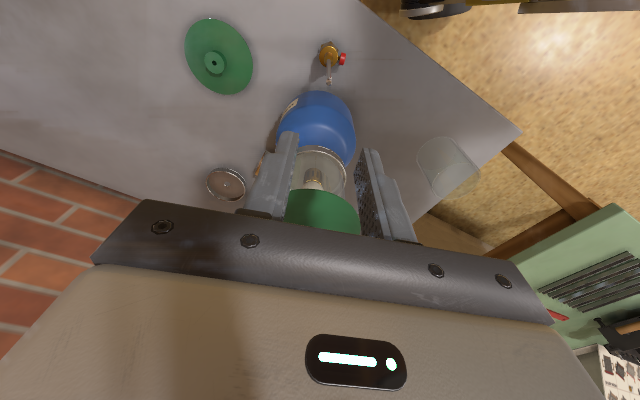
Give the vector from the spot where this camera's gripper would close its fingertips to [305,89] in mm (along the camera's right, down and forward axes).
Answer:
(-32, -177, 296)

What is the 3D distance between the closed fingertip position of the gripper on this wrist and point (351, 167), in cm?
41.3

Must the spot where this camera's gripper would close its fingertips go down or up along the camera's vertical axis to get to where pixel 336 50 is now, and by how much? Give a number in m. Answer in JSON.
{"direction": "up", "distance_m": 0.203}

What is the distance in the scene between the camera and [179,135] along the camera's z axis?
51.3cm

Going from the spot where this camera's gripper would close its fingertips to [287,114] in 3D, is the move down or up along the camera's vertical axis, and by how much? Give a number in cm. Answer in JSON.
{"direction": "up", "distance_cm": 10.8}

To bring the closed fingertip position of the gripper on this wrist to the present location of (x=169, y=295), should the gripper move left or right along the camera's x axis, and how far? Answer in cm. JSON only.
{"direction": "left", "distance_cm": 3.3}

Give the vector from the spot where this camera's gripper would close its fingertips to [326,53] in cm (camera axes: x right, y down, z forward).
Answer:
(0.5, -19.6, 21.7)

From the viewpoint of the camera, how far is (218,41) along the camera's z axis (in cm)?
38.9

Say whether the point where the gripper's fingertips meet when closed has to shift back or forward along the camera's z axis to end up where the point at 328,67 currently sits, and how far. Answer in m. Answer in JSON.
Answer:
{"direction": "forward", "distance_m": 0.161}

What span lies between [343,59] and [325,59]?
4.4 cm

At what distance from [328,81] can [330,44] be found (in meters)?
0.163

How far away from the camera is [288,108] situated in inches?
16.06

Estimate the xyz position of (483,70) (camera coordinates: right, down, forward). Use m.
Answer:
(0.720, -0.571, 1.058)

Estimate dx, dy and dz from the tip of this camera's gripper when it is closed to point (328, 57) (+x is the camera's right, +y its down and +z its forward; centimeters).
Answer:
(0.8, -18.0, 20.2)

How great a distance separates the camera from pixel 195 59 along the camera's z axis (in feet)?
1.341

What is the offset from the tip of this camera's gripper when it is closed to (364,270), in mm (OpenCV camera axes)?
(6, 46, -89)

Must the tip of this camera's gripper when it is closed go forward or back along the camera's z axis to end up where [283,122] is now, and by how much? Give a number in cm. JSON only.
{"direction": "forward", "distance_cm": 23.5}

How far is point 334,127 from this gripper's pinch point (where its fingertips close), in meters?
0.233

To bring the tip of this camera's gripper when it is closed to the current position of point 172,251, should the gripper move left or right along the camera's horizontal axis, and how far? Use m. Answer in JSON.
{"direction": "left", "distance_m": 0.038}
